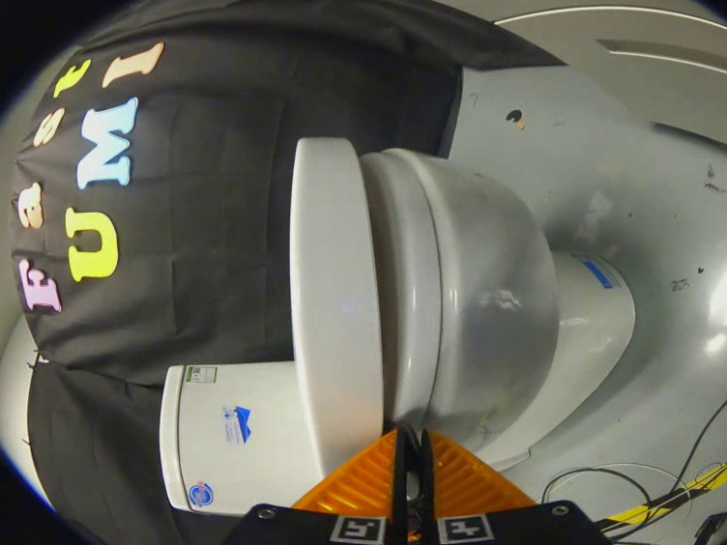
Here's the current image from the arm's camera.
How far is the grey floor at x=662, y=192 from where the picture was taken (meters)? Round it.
around 0.26 m

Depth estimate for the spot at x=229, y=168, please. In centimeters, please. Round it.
around 89 cm

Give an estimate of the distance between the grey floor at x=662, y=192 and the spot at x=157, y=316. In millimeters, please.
around 1514 mm

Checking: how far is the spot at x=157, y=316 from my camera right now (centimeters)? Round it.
around 109 cm

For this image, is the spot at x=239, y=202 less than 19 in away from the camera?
no

